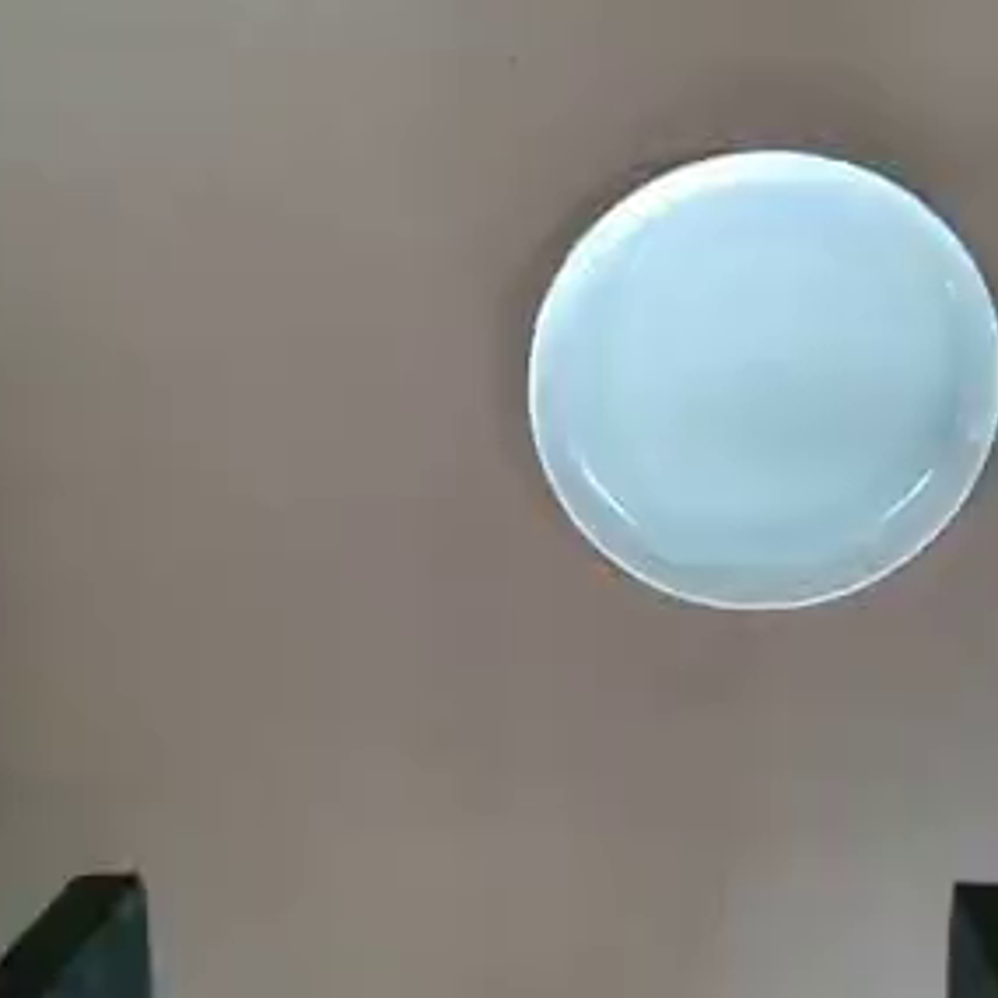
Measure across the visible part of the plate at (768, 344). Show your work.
Physical span ≈ 18.6 cm
Edge pixels: (766, 152), (766, 607)
Span in the image = 607 - 152 = 455 px
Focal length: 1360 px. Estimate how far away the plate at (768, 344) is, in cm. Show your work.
Depth = focal length × physical span / span in the image = 1360 × 18.6 / 455 = 55.6 cm
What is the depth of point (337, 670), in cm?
59.2
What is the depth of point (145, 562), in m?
0.575
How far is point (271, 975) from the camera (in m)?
0.642
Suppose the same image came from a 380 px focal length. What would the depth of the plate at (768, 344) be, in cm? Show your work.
Depth = focal length × physical span / span in the image = 380 × 18.6 / 455 = 15.5 cm
